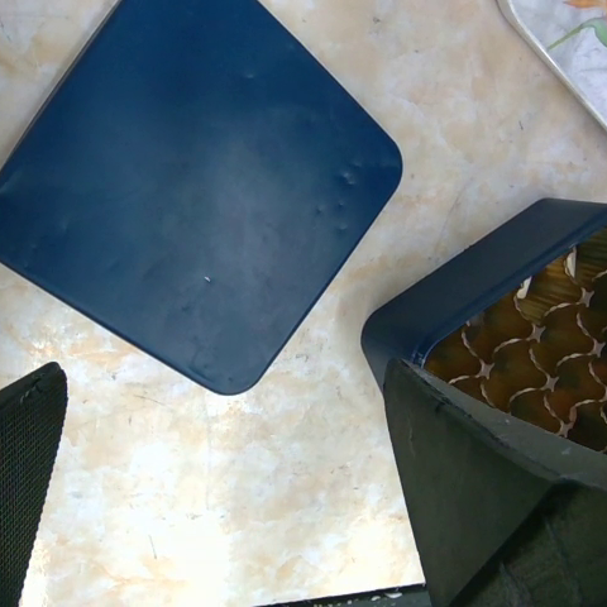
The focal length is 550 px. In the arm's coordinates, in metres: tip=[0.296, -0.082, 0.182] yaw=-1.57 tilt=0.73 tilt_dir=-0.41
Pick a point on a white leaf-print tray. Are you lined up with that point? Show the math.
White leaf-print tray: at (589, 37)
Going straight down, the gripper lands at: (128, 280)
Offset right in the picture ~ 0.305 m
Offset up in the picture ~ 0.146 m
Picture right, in the arm's axes = (cos(yaw), sin(yaw)) = (cos(-1.57), sin(-1.57)) = (0.001, -1.000)
Picture up, in the arm's axes = (-sin(yaw), cos(yaw)) = (1.000, 0.001)
Move = offset right * picture right + offset up * picture up = 0.305 * (0.001, -1.000) + 0.146 * (1.000, 0.001) = (0.146, -0.305) m
Target = tip + move = (0.296, -0.082) + (0.146, -0.305) = (0.442, -0.387) m
Length of the move = sqrt(0.146**2 + (-0.305)**2) = 0.338 m
Lined up (within 0.02 m)? 0.338 >= 0.02, so no
